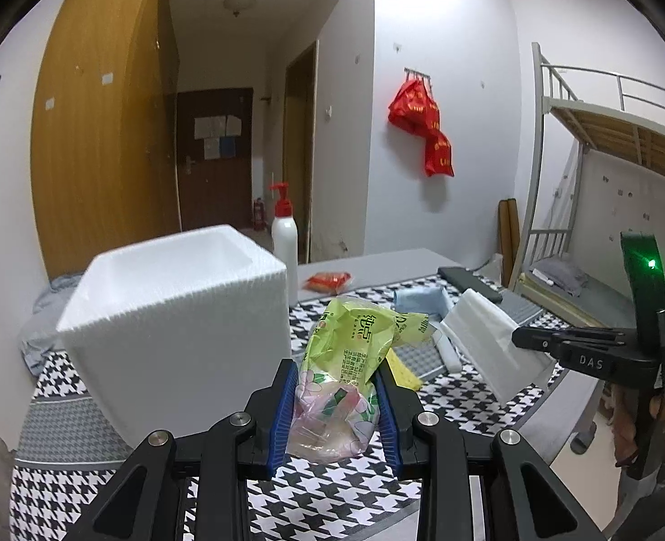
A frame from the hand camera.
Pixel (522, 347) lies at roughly 20.7 cm from the camera.
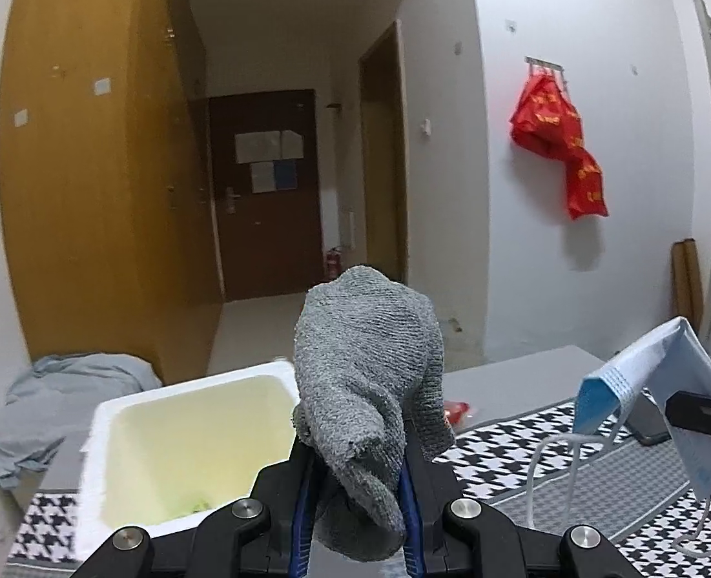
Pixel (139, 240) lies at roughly 127.6 cm from the camera.
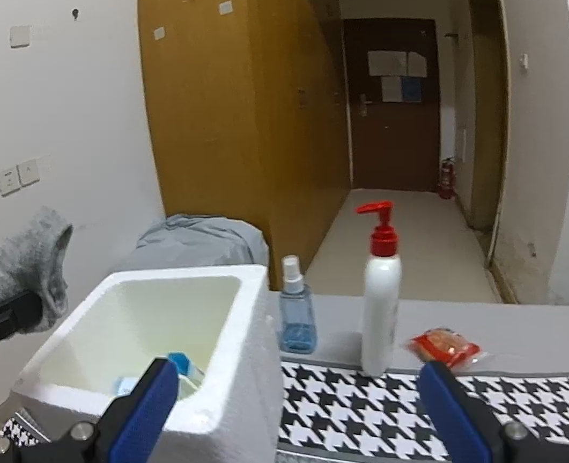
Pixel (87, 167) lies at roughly 115.6 cm from the camera.
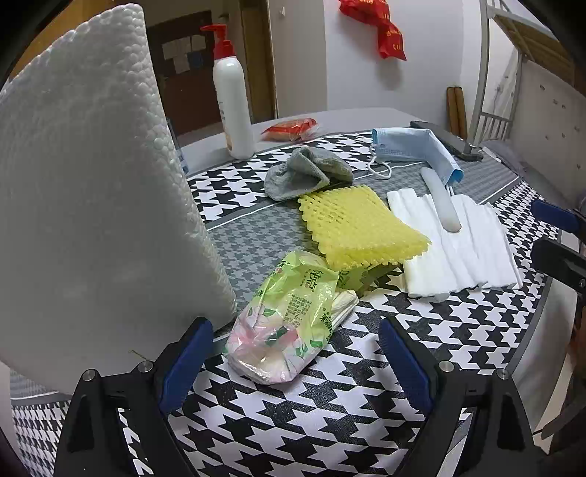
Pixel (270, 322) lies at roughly 10.1 cm from the camera.
